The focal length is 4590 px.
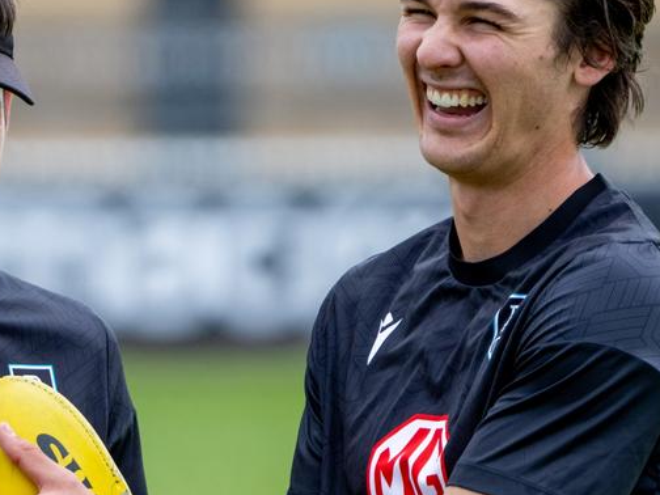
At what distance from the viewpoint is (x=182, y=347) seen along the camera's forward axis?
1745 inches

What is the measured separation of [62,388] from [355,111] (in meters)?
40.0

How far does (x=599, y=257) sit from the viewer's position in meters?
7.89

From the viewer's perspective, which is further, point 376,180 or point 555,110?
point 376,180

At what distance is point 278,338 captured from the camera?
145 feet

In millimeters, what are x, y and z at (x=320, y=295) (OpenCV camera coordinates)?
(-90, 440, 42303)

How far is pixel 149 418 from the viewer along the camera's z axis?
35.6m

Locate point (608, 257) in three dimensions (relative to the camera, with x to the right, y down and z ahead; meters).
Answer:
(0.48, 0.02, 7.88)

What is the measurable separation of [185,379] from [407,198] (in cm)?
336

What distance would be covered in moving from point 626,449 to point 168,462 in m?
23.3

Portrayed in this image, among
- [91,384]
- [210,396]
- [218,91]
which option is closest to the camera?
[91,384]

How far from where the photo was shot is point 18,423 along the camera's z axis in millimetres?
7844

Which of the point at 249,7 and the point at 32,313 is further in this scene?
the point at 249,7

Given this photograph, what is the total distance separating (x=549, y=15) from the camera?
815 centimetres

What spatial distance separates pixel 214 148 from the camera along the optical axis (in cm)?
4734

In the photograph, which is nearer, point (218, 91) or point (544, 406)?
point (544, 406)

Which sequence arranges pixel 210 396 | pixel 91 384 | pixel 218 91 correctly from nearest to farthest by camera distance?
pixel 91 384 < pixel 210 396 < pixel 218 91

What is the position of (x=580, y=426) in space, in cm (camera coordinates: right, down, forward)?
(42, 30, 765)

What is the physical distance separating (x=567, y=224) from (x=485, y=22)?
0.39 metres

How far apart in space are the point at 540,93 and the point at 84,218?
35859 millimetres

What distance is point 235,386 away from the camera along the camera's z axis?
40.4 m

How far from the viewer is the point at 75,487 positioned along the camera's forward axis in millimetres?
7523

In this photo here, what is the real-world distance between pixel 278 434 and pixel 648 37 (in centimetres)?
1264
